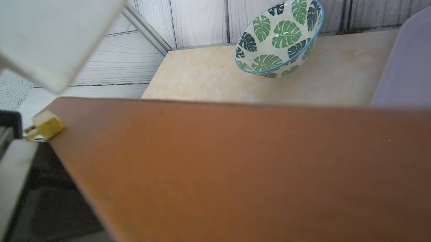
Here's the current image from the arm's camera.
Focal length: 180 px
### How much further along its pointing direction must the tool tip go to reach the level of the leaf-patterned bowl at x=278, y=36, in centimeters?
26.4

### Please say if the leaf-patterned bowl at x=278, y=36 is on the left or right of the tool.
right

